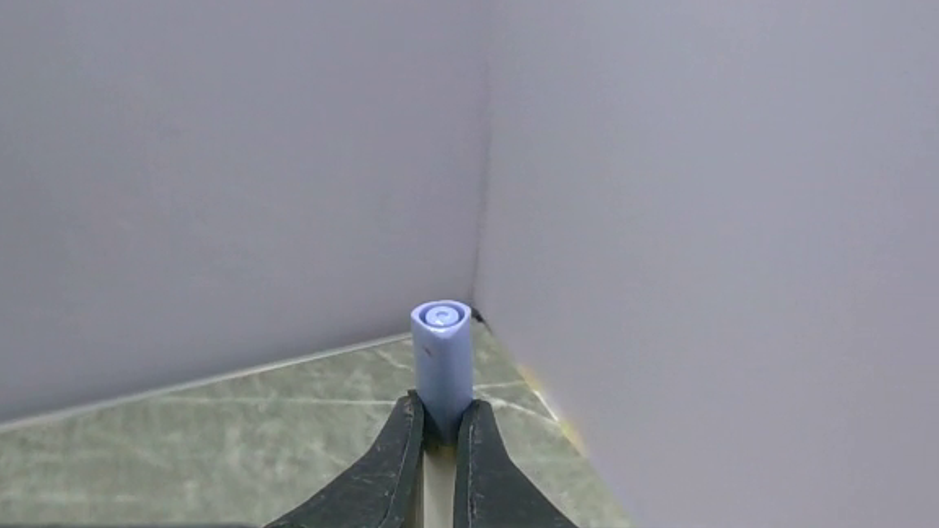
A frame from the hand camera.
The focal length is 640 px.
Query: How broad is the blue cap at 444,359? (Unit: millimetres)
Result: 11 millimetres
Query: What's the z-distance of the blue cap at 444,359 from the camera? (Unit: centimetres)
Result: 12.9 centimetres
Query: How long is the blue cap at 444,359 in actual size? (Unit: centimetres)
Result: 2.9 centimetres
